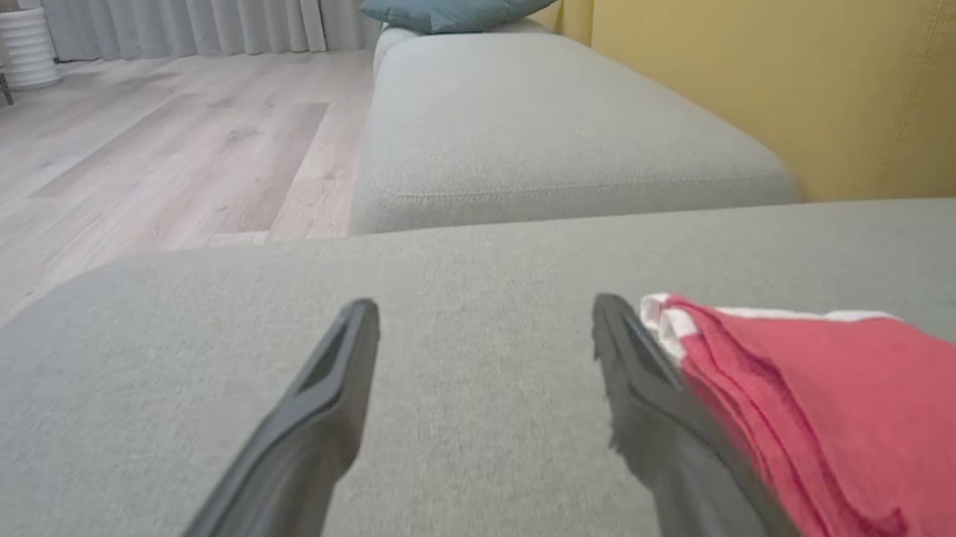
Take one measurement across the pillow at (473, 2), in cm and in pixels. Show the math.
Actual size ~ 61.6 cm
Endpoints: (364, 2), (553, 2)
Size in pixels = 553 - 364 = 189 px
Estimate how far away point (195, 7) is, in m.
3.300
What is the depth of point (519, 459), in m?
0.240
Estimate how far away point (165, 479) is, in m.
0.238
